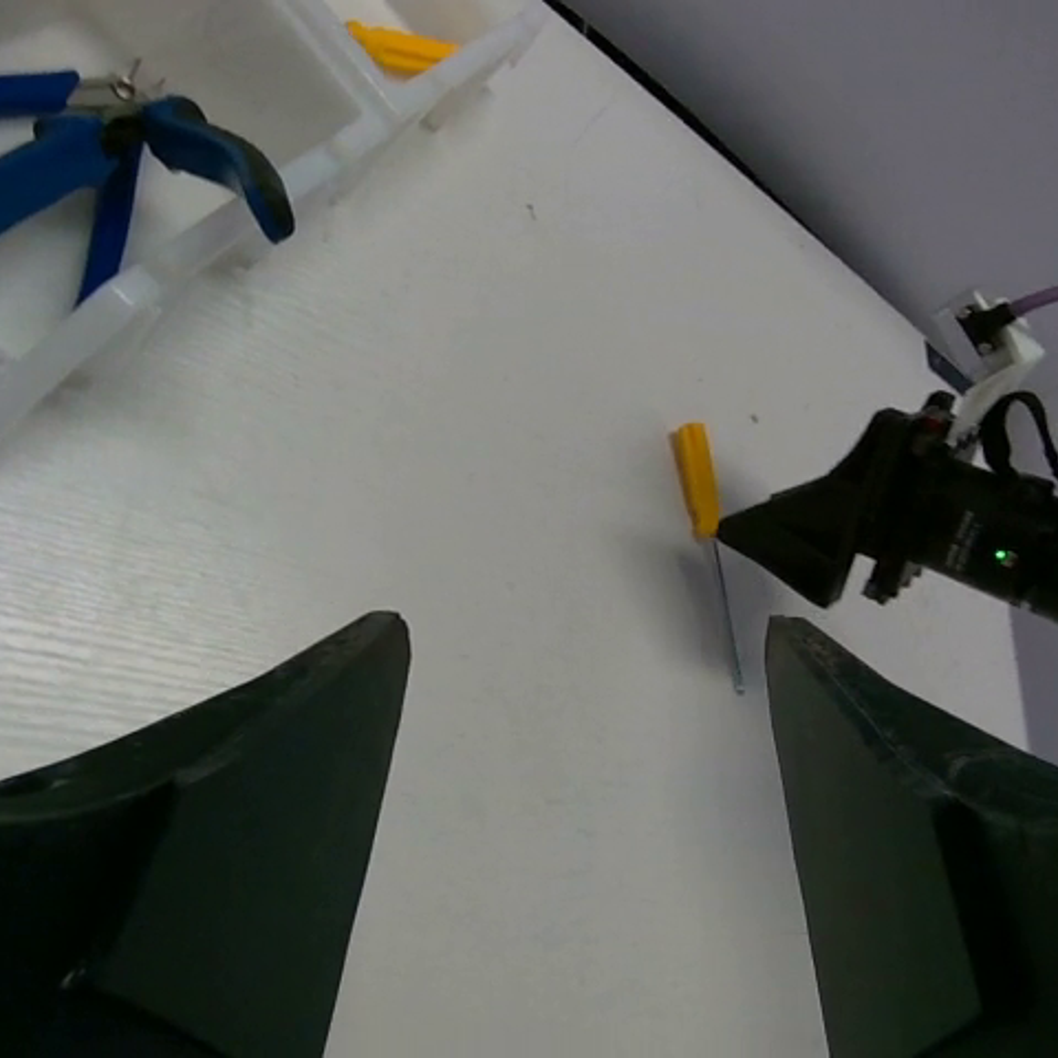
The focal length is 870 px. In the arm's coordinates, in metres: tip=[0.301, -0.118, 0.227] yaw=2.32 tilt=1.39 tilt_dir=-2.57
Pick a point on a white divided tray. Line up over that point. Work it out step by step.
White divided tray: at (274, 71)
Going straight down, the gripper lands at: (151, 774)
Gap right in the image ≈ -0.035 m (as if seen from straight overhead; perspective puts the point's pixel right of the landing spot)
Gap up in the image ≈ 0.247 m
Image right, in the arm's axes = (cos(yaw), sin(yaw)) = (cos(2.32), sin(2.32)) = (-0.681, 0.732)
Image up, in the arm's axes = (-sin(yaw), cos(yaw)) = (-0.732, -0.681)
Move = gap right · image right + gap up · image up = -0.035 · (-0.681, 0.732) + 0.247 · (-0.732, -0.681) = (-0.157, -0.194) m
Target = tip + move = (0.301, -0.118) + (-0.157, -0.194) = (0.144, -0.312) m
Distance to move = √((-0.157)² + (-0.194)²) = 0.250 m
Already lined up (within 0.02 m)? 0.250 ≥ 0.02, so no
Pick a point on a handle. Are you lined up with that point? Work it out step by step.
Handle: at (16, 93)
Going straight down, the gripper lands at: (151, 774)
Gap right in the image ≈ -0.101 m
Gap up in the image ≈ 0.219 m
Image right, in the arm's axes = (cos(yaw), sin(yaw)) = (cos(2.32), sin(2.32)) = (-0.681, 0.732)
Image up, in the arm's axes = (-sin(yaw), cos(yaw)) = (-0.732, -0.681)
Move = gap right · image right + gap up · image up = -0.101 · (-0.681, 0.732) + 0.219 · (-0.732, -0.681) = (-0.092, -0.223) m
Target = tip + move = (0.301, -0.118) + (-0.092, -0.223) = (0.209, -0.341) m
Distance to move = √((-0.092)² + (-0.223)²) = 0.241 m
Lined up (within 0.02 m)? 0.241 ≥ 0.02, so no
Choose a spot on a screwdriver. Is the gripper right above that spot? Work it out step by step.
Screwdriver: at (691, 439)
Going straight down, the gripper lands at: (151, 774)
Gap right in the image ≈ 0.248 m
Gap up in the image ≈ 0.224 m
Image right, in the arm's axes = (cos(yaw), sin(yaw)) = (cos(2.32), sin(2.32)) = (-0.681, 0.732)
Image up, in the arm's axes = (-sin(yaw), cos(yaw)) = (-0.732, -0.681)
Move = gap right · image right + gap up · image up = 0.248 · (-0.681, 0.732) + 0.224 · (-0.732, -0.681) = (-0.333, 0.029) m
Target = tip + move = (0.301, -0.118) + (-0.333, 0.029) = (-0.032, -0.089) m
Distance to move = √((-0.333)² + 0.029²) = 0.334 m
Lined up (within 0.02 m)? 0.334 ≥ 0.02, so no
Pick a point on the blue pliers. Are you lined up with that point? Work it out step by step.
Blue pliers: at (93, 131)
Going straight down, the gripper lands at: (151, 774)
Gap right in the image ≈ -0.079 m
Gap up in the image ≈ 0.197 m
Image right, in the arm's axes = (cos(yaw), sin(yaw)) = (cos(2.32), sin(2.32)) = (-0.681, 0.732)
Image up, in the arm's axes = (-sin(yaw), cos(yaw)) = (-0.732, -0.681)
Move = gap right · image right + gap up · image up = -0.079 · (-0.681, 0.732) + 0.197 · (-0.732, -0.681) = (-0.090, -0.192) m
Target = tip + move = (0.301, -0.118) + (-0.090, -0.192) = (0.211, -0.310) m
Distance to move = √((-0.090)² + (-0.192)²) = 0.212 m
Lined up (within 0.02 m)? 0.212 ≥ 0.02, so no
